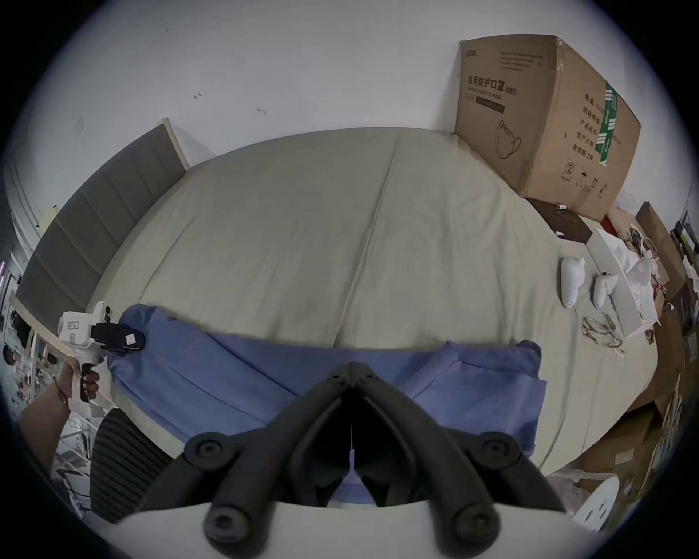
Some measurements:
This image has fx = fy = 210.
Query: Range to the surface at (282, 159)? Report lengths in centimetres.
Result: ~61.1cm
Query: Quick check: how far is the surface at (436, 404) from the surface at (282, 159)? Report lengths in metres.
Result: ~0.764m
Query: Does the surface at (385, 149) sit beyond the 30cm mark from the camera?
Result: Yes
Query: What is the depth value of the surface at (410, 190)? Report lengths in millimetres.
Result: ~419mm
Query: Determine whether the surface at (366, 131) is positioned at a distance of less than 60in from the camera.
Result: Yes
